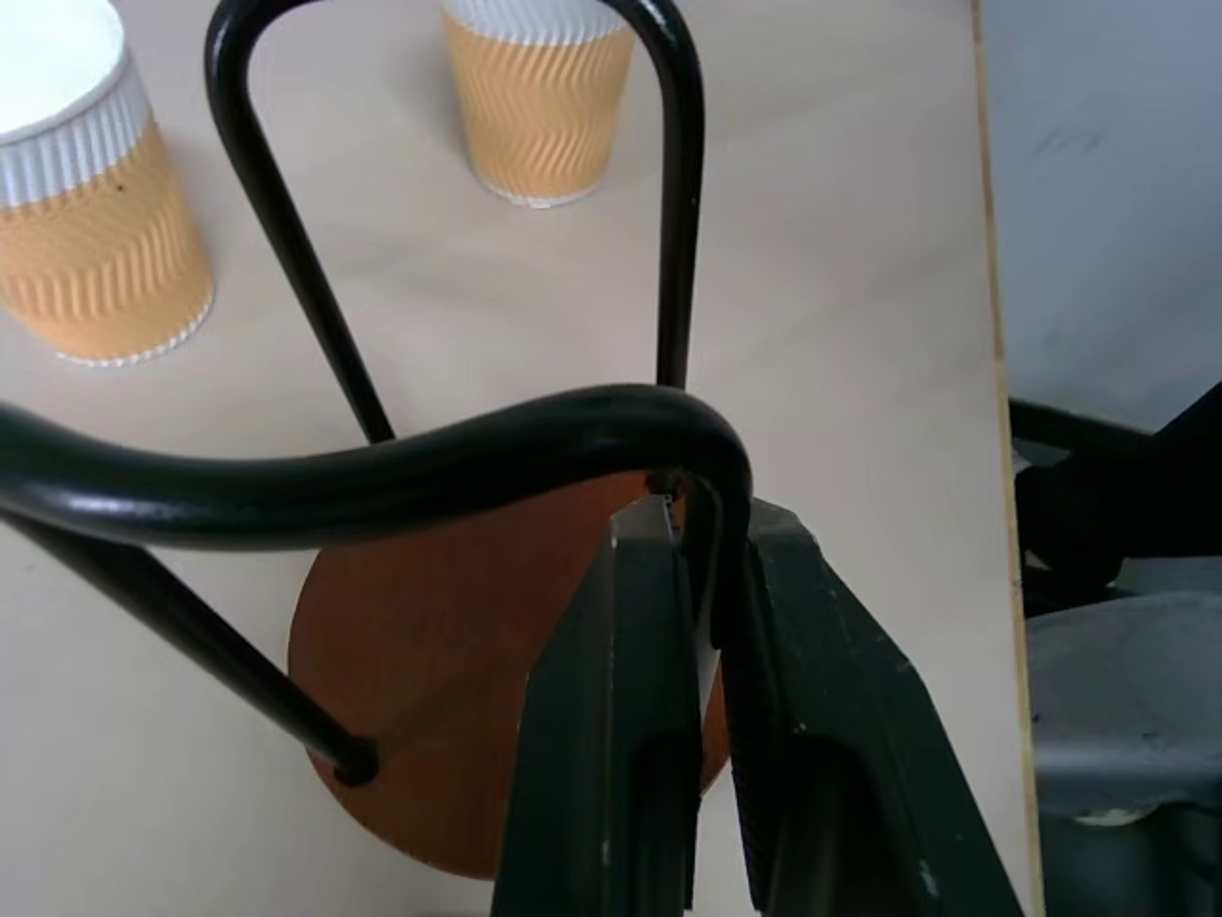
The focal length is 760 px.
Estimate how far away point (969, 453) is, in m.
0.244
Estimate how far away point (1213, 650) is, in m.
0.300
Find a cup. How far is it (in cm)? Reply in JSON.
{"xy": [541, 65], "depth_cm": 23.4}
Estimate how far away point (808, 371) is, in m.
0.255
